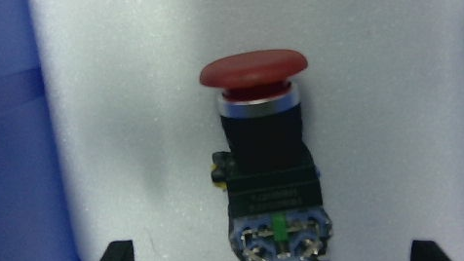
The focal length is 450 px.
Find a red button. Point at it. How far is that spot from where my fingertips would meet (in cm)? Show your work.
Where the fingertips would meet: pixel (276, 249), depth ≈ 16.0 cm
Red button: pixel (252, 75), depth ≈ 16.1 cm
Ahead = object depth - fingertip depth = 16.1 - 16.0 = 0.1 cm
Right of the fingertips ≈ -0.8 cm
Down from the fingertips ≈ -6.2 cm
Distance = √(ahead² + right² + down²) = √(0.1² + (-0.8)² + (-6.2)²) = 6.3 cm
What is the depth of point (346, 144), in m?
0.197
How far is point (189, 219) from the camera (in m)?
0.202
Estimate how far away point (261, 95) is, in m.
0.166
